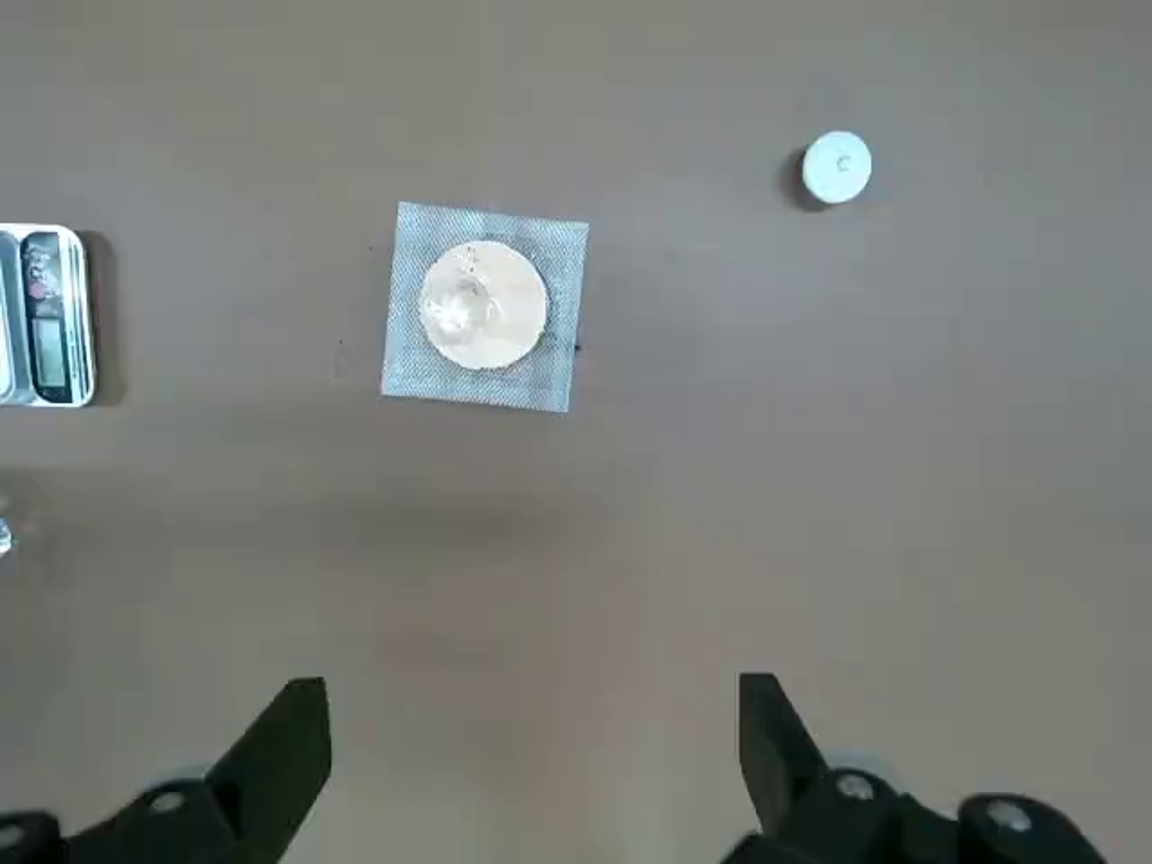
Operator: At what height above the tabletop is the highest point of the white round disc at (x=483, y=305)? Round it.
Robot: 0.13 meters.
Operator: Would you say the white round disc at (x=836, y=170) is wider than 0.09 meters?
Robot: No.
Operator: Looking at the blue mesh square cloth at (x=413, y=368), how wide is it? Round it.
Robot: 0.12 meters.
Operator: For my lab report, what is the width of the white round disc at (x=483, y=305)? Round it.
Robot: 0.08 meters.
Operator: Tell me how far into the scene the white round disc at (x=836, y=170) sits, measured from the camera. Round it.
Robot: 0.52 meters.
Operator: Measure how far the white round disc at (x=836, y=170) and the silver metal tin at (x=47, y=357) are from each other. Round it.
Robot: 0.65 meters.
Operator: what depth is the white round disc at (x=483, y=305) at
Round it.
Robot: 0.45 meters.
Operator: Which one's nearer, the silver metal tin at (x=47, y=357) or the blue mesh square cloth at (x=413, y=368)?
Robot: The blue mesh square cloth.
